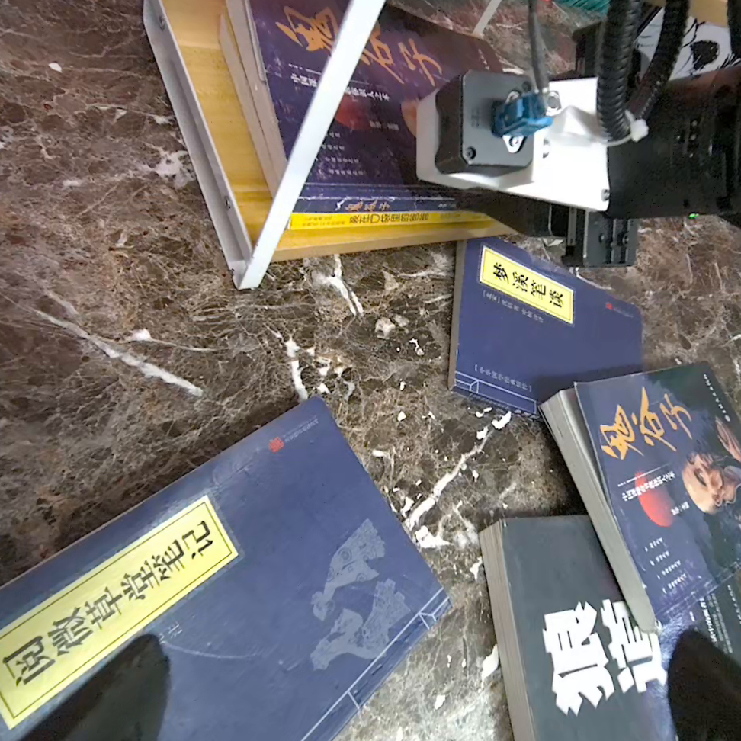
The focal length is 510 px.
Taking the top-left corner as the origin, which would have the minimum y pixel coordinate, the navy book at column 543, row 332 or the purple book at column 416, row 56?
the purple book
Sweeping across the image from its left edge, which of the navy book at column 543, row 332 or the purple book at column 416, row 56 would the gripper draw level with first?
the purple book
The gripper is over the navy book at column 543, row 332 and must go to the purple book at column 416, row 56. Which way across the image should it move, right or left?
left
